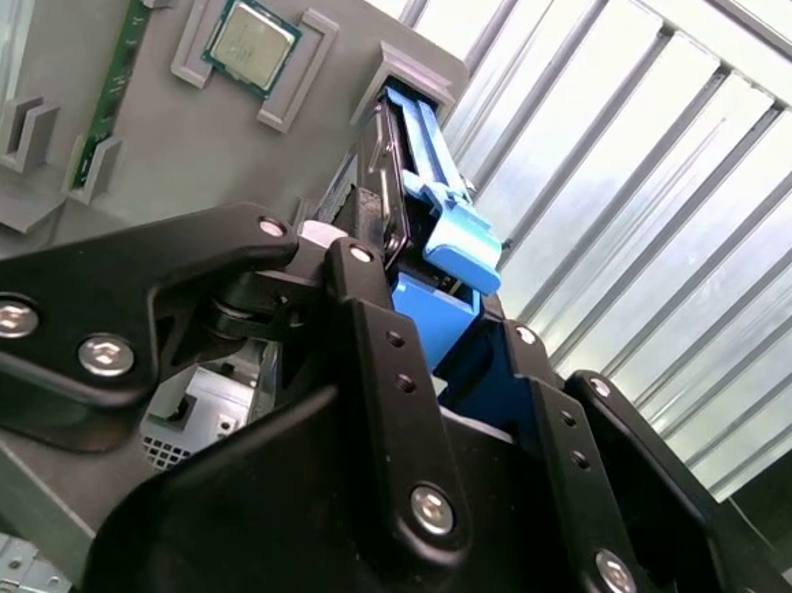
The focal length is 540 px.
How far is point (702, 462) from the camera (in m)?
0.426
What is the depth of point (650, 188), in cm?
31.7
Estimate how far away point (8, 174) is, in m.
0.303
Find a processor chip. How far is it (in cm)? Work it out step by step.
Pixel: (252, 43)
Edges: (218, 23), (284, 65)
Size in the image = sqrt((284 - 218)**2 + (65 - 23)**2) = 78 px
Physical size ~ 3.6 cm
Depth = focal length * physical size / size in the image = 540 * 3.6 / 78 = 24.9 cm
